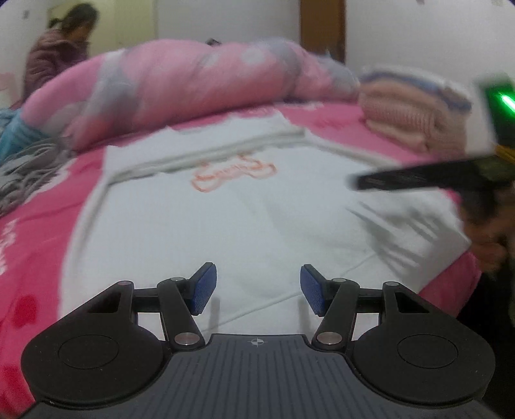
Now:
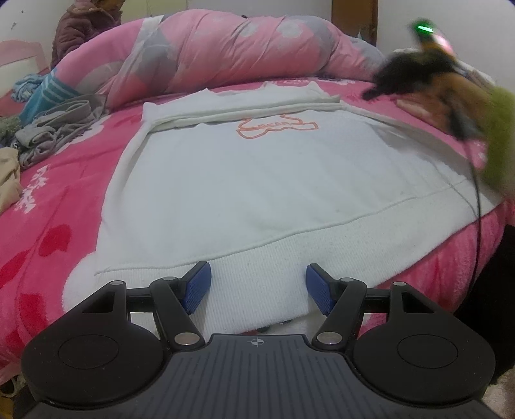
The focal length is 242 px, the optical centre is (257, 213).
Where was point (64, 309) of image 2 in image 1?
hidden
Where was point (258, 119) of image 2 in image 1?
[216, 163]
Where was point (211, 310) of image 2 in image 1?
hidden
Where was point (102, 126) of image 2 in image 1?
[68, 172]
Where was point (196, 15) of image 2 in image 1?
[157, 49]
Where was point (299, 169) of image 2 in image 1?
[251, 228]
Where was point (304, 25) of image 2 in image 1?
[268, 51]
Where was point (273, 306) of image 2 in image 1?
hidden
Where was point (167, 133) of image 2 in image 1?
[125, 185]
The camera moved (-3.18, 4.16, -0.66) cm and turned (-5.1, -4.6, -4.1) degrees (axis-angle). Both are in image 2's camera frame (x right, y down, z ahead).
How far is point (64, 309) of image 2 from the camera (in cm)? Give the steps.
In image 1: hidden, so can't triangulate
Depth by eye ≈ 12.3 cm
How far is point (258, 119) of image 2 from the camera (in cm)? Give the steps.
In image 1: (216, 163)
Lens distortion: too large to triangulate
Depth by eye ≈ 40.3 cm
